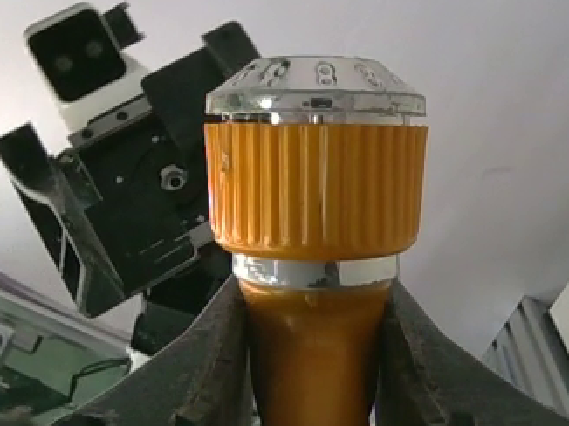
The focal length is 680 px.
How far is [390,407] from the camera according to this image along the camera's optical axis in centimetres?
10.3

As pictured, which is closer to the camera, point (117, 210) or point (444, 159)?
point (117, 210)

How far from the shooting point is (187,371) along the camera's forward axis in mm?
94

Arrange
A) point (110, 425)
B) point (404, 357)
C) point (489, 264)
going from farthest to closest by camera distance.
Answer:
point (489, 264), point (404, 357), point (110, 425)

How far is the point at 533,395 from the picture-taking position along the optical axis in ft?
2.270

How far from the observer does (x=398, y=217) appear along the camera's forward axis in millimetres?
114

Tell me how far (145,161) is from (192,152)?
2.4 cm

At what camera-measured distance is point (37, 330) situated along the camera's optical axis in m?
0.884

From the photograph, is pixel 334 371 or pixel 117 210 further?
pixel 117 210

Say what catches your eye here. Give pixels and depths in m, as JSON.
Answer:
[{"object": "knob", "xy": [316, 173], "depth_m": 0.107}]

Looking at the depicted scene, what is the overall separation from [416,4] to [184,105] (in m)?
0.444

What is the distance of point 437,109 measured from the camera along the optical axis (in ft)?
2.469

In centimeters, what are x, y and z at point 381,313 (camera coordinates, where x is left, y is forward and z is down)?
(-1.7, 11.8, 1.7)

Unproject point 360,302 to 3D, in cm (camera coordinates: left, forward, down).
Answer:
(-1.3, 11.3, 1.5)

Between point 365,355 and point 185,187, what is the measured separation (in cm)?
24.0

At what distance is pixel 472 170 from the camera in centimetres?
77.5

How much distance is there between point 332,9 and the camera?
72.3cm
